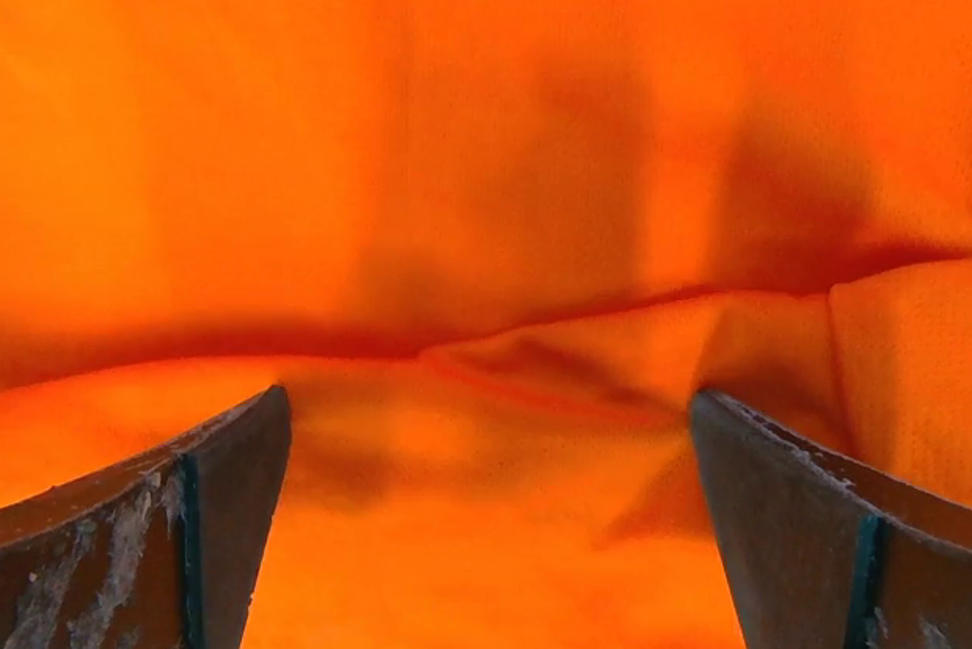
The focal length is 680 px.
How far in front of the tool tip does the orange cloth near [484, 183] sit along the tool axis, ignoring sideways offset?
Along the tool axis, the orange cloth near [484, 183] sits beyond the tool tip by 3.2 cm.
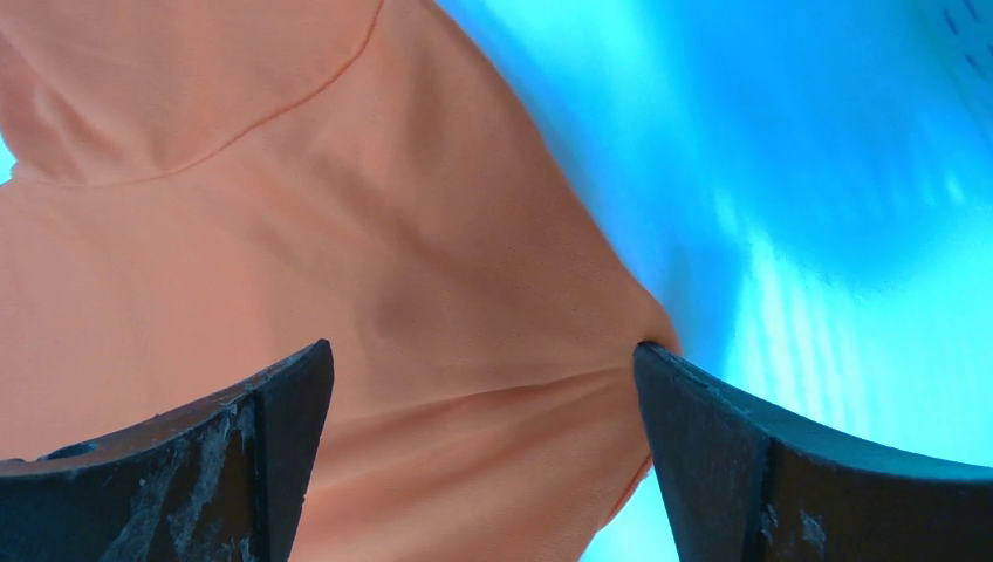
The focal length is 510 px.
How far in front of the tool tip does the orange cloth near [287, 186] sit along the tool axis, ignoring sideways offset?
Along the tool axis, the orange cloth near [287, 186] sits beyond the tool tip by 5.6 cm.
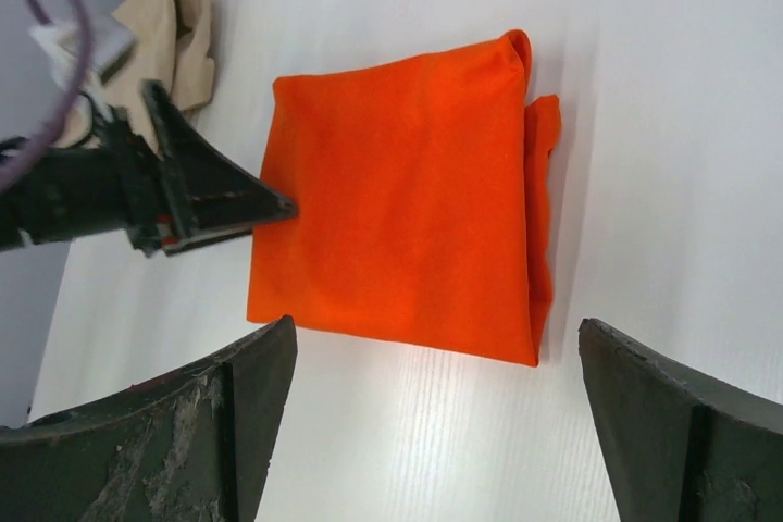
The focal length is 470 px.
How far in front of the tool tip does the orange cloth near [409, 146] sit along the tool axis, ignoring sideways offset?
Along the tool axis, the orange cloth near [409, 146] sits beyond the tool tip by 20.5 cm.
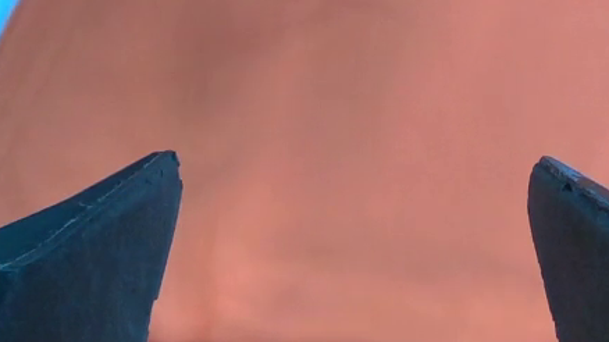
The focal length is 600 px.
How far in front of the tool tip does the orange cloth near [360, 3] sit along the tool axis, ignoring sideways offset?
Along the tool axis, the orange cloth near [360, 3] sits beyond the tool tip by 9.0 cm.
